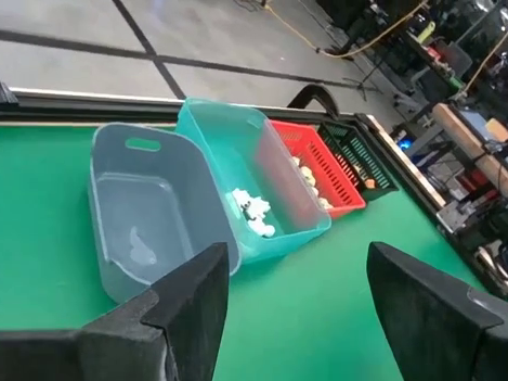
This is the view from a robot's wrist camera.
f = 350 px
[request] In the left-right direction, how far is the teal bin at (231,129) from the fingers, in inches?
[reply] Left 2.3 in.
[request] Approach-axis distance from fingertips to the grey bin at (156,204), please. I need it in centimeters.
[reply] Approximately 22.7 cm.
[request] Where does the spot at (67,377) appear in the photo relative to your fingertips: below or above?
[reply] Below.
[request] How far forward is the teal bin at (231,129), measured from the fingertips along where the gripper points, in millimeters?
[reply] Approximately 368 mm.
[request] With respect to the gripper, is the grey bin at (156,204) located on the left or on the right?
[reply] Left.
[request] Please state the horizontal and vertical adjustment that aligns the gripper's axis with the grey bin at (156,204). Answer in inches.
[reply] Left 4.7 in / down 2.7 in.
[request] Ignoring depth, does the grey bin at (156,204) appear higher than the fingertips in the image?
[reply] Yes.
